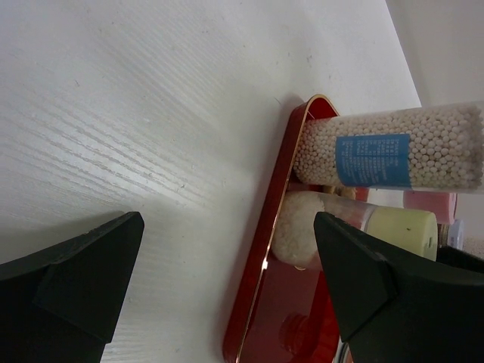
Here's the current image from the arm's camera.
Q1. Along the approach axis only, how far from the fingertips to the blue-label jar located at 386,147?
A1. 6.4 cm

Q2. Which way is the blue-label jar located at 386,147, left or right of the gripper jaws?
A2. Right

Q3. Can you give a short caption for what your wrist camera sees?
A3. Containers in a red bin

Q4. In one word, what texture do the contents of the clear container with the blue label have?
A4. Beaded

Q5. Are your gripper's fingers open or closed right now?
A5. My gripper's fingers are open, with a wide gap between them.

